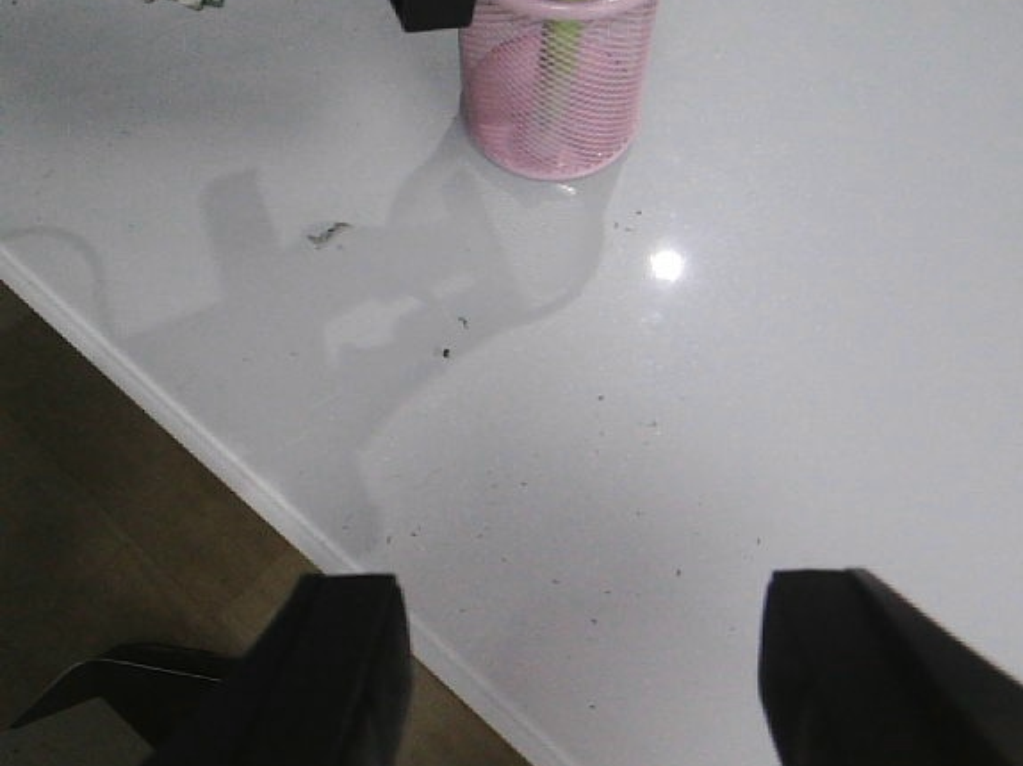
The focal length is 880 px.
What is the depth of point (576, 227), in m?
0.38
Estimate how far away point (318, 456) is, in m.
0.34
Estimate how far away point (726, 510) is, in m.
0.34
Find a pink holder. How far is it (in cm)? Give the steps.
Location: (556, 81)
Endpoints: (462, 88), (640, 88)
Span in the image = 640 − 462 = 178 px
Actual span ≈ 7.4 cm
Distance from the camera = focal length × actual span / span in the image = 880 × 7.4 / 178 = 36.6 cm
